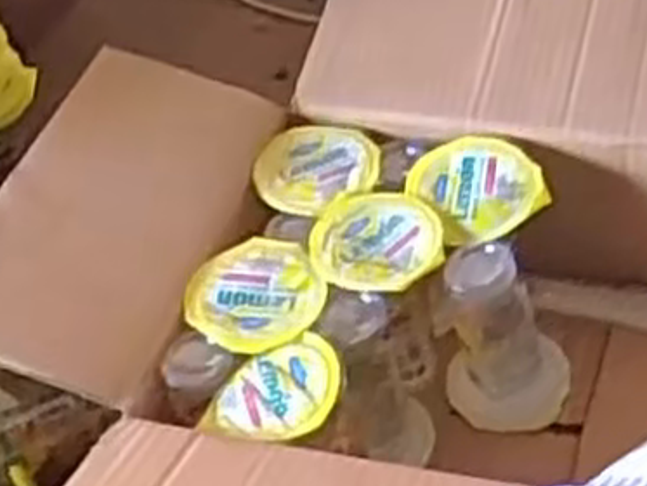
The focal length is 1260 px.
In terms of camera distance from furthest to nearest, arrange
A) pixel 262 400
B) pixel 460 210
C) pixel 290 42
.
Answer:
pixel 290 42, pixel 460 210, pixel 262 400

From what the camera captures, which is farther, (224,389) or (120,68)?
(120,68)

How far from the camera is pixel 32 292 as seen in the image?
0.692 metres

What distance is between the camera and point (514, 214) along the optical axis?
2.356ft

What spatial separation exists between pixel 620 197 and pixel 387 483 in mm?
273

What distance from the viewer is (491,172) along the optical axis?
0.735 meters

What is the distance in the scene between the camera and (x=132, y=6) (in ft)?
3.625

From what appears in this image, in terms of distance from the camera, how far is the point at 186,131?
0.772 meters

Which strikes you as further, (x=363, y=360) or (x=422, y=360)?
(x=422, y=360)

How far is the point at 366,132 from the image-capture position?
2.552 ft

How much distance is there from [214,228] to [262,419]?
0.142 metres

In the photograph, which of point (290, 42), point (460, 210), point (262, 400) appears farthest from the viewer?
point (290, 42)

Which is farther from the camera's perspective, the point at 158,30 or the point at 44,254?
the point at 158,30

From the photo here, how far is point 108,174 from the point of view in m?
0.744

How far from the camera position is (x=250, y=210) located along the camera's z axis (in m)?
0.737

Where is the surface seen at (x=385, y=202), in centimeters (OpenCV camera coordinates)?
(3.6, -2.4, 73.0)

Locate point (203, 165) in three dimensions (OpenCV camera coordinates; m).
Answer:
(-0.071, -0.046, 0.772)

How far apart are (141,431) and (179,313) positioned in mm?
81

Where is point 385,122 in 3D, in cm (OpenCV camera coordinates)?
(3.9, -7.4, 77.8)

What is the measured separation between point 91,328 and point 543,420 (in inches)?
10.71

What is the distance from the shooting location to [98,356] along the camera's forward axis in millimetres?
673

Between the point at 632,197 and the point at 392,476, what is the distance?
0.271 meters
